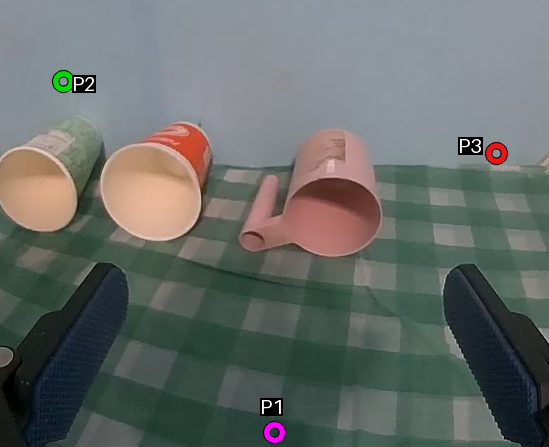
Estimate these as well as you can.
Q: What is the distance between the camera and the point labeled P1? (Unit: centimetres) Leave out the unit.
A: 22.2
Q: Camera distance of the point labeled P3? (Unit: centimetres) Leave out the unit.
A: 41.2
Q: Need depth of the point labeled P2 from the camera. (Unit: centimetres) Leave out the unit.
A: 41.8
